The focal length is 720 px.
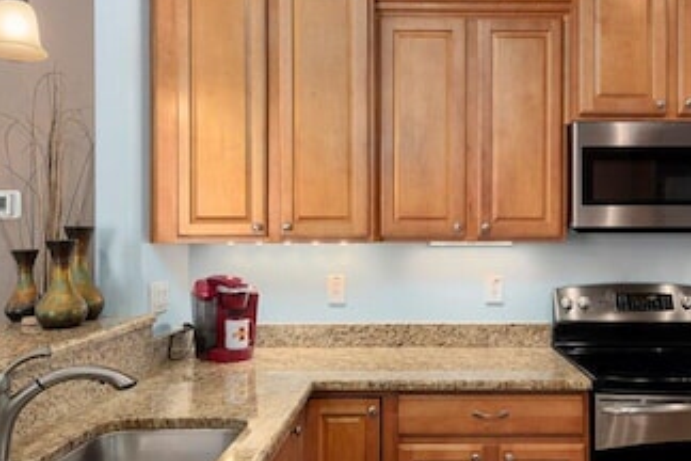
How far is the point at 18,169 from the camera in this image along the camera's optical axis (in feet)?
10.5

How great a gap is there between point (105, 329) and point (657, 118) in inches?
81.9

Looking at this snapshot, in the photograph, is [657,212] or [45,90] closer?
[657,212]

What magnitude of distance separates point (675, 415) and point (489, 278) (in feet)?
3.21

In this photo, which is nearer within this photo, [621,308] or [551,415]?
[551,415]

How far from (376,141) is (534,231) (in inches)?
27.6

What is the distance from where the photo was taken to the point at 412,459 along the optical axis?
2.45 metres

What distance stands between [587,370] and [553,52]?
1215 mm

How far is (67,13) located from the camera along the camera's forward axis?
10.4 ft

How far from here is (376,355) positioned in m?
2.93

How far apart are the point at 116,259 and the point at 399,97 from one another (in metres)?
1.21

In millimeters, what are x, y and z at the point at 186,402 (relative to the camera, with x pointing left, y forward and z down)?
(453, 2167, 501)

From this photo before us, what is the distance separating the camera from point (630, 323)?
292 cm

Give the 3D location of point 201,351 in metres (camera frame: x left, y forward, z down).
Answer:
(0.54, 2.87, 0.47)

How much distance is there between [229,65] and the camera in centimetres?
279

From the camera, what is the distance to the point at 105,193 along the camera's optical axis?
2766 millimetres

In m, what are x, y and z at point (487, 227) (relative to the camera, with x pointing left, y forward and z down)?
(-0.55, 2.75, -0.01)

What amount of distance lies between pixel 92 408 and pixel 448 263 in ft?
5.01

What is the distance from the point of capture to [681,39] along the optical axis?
2.62 m

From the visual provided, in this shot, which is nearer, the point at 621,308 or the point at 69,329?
the point at 69,329

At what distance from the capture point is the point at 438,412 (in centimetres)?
245
